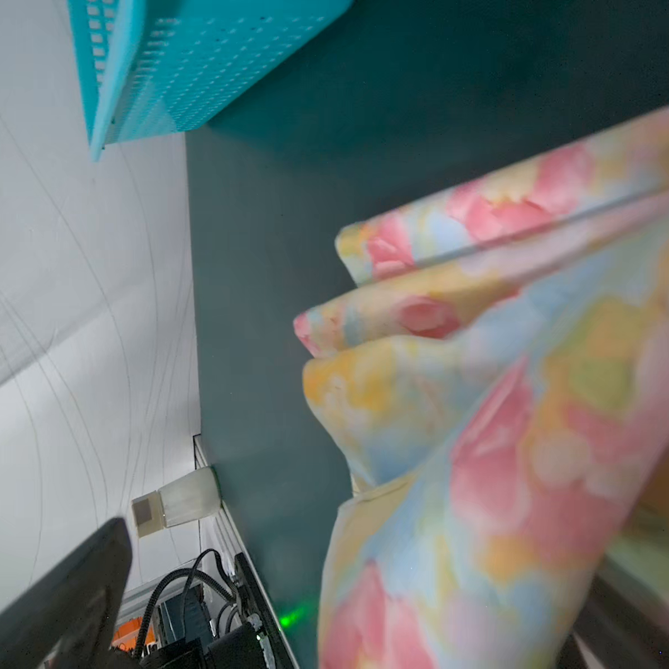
(1) Splitting the image down the middle, would the left piece hold less or more of the floral cloth at <607, 224> than the right piece?
A. less B. more
Solution: A
(2) Were the floral cloth at <607, 224> exchanged with an item placed at the very middle of the picture, in which direction, left or right, would the item be carried?
A. right B. left
Solution: A
(3) Dragging the teal plastic basket at <169, 59> to the left in the image: toward the centre or away from the centre?
A. toward the centre B. away from the centre
Solution: B
